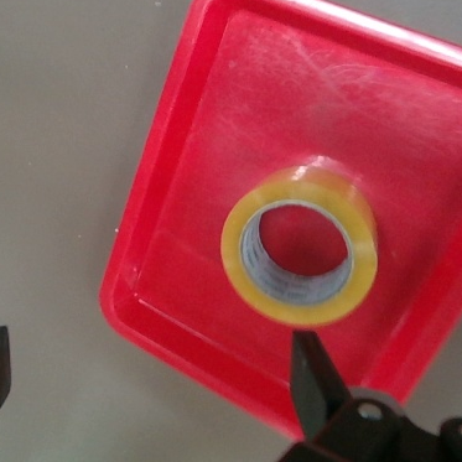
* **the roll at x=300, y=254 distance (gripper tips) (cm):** 25.9
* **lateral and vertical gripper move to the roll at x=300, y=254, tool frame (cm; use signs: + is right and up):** [10.8, -4.1]
